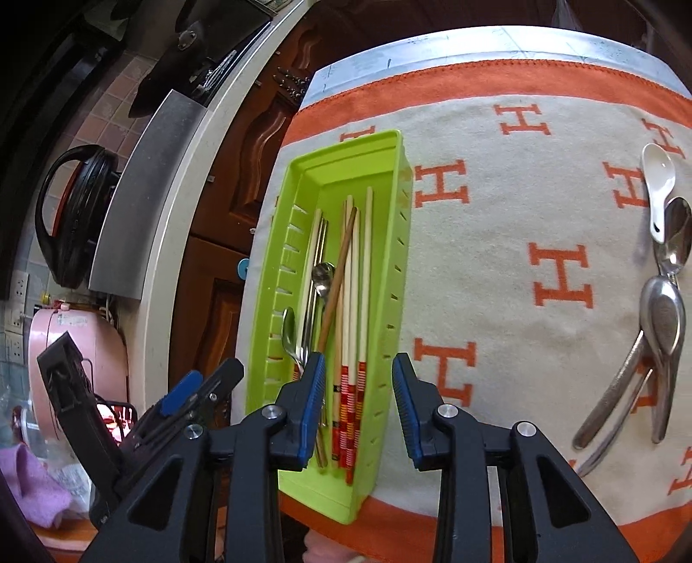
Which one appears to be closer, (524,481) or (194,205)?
(524,481)

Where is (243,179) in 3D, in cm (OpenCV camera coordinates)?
(-20.3, -20.9, 40.3)

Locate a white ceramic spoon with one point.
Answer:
[658, 173]

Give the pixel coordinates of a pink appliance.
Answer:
[103,355]

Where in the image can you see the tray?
[347, 147]

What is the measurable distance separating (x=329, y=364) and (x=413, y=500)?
0.453 feet

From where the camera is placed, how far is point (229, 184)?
37.4cm

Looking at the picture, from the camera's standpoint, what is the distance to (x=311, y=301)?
0.238 metres

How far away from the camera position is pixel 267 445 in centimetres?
6.4

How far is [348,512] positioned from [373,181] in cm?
28.3

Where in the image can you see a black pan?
(78, 217)

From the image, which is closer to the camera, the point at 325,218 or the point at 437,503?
the point at 437,503

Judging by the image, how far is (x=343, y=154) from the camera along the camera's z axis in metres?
0.216

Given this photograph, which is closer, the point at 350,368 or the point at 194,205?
the point at 350,368

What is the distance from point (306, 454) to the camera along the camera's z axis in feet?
0.223

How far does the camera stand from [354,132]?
0.860ft

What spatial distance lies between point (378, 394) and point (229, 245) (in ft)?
1.148

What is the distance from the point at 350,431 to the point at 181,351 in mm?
285

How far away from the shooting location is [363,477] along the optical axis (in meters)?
0.152

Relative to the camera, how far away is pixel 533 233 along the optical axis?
15.8 cm

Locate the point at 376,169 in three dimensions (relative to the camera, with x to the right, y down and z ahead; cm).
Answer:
(1.7, -11.9, 22.7)
